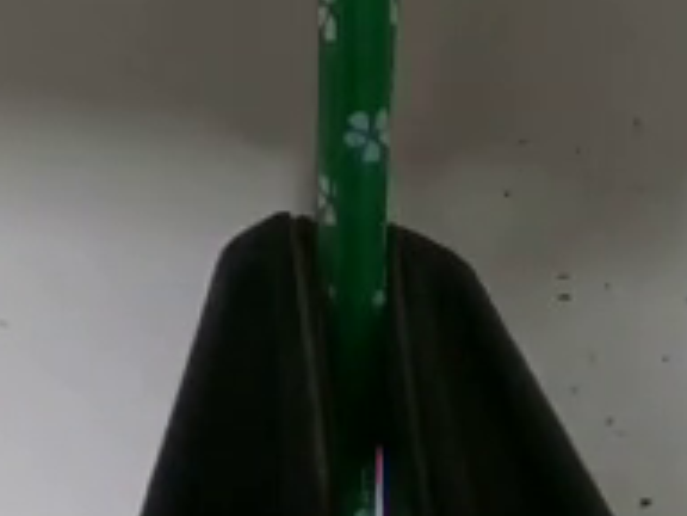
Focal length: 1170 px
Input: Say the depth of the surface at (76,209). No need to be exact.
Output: 15 cm
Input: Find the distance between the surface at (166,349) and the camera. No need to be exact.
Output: 16 cm
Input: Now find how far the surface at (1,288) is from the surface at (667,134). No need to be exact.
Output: 9 cm
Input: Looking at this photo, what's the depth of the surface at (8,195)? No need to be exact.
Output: 15 cm
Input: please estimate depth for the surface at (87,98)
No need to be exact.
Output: 15 cm
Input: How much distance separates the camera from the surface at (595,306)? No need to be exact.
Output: 16 cm
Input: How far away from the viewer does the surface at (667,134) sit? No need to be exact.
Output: 15 cm
